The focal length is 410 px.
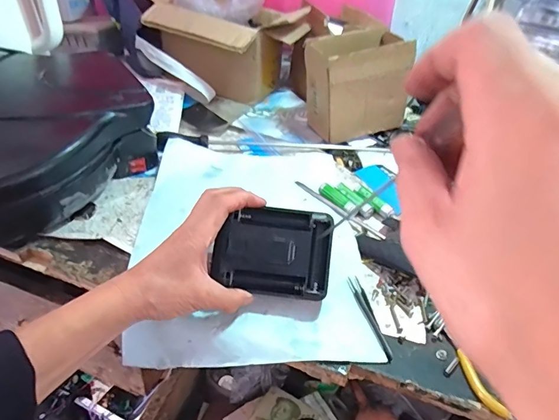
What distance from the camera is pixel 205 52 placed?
2.378 ft

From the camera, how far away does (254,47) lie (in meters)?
0.70

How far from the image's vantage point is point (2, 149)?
436 mm

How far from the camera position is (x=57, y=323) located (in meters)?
0.33

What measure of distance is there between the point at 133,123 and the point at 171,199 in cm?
10.7

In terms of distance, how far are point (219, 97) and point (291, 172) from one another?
255mm

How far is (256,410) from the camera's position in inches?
18.12

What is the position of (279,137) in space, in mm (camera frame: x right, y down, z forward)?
(0, -122, 699)

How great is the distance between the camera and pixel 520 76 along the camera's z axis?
0.12 meters

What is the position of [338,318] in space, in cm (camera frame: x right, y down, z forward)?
(5.9, 10.8, 41.1)

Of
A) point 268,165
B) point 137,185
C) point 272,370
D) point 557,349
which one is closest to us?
point 557,349

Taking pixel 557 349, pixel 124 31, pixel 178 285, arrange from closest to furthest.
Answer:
pixel 557 349
pixel 178 285
pixel 124 31

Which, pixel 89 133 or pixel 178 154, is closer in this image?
pixel 89 133

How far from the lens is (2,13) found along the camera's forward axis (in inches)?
27.74

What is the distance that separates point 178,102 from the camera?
0.74 metres

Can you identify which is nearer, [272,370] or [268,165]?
[272,370]

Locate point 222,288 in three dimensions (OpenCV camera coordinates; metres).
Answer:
(-0.053, 0.073, 0.384)

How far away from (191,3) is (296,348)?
635 mm

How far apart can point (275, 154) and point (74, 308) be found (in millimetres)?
397

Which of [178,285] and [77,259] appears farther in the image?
[77,259]

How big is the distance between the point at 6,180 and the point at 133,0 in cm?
51.4

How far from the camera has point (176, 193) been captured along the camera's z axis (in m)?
0.55
